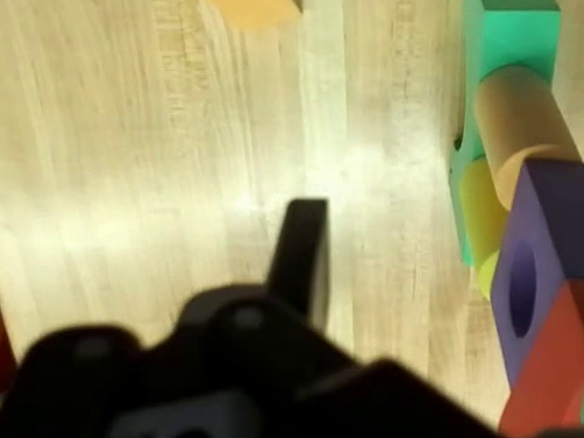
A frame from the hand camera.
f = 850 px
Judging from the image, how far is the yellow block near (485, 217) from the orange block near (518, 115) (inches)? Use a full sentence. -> The Euclidean distance from the yellow block near (485, 217) to the orange block near (518, 115) measures 2.3 inches.
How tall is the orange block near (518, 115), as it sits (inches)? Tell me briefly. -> The orange block near (518, 115) stands 6.3 inches high.
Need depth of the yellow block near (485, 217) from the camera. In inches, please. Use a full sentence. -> From the viewpoint of this photo, the yellow block near (485, 217) is 16.1 inches away.
